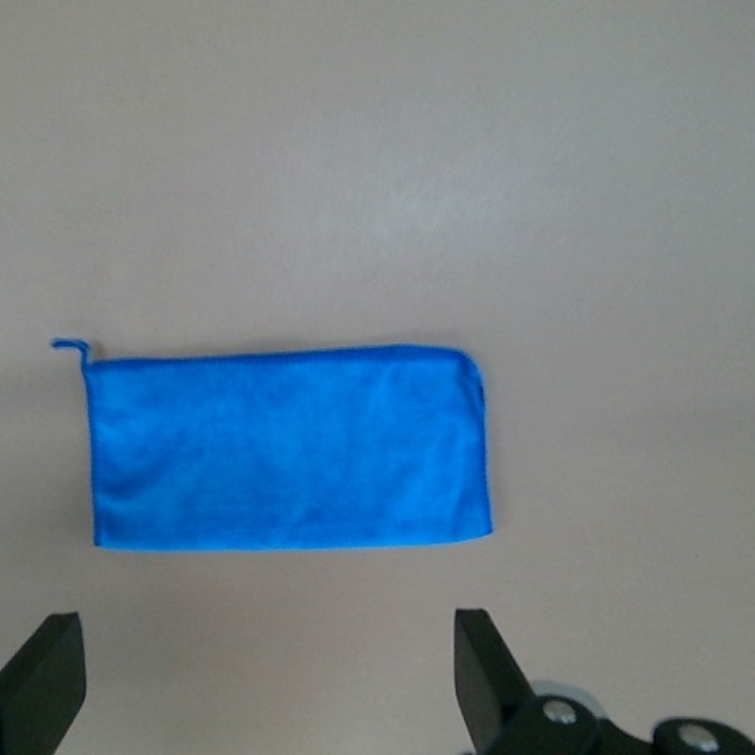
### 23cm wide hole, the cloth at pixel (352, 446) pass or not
yes

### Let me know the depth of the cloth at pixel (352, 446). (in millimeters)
Roughly 463mm from the viewpoint.

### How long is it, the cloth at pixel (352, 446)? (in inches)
That's around 11.4in.

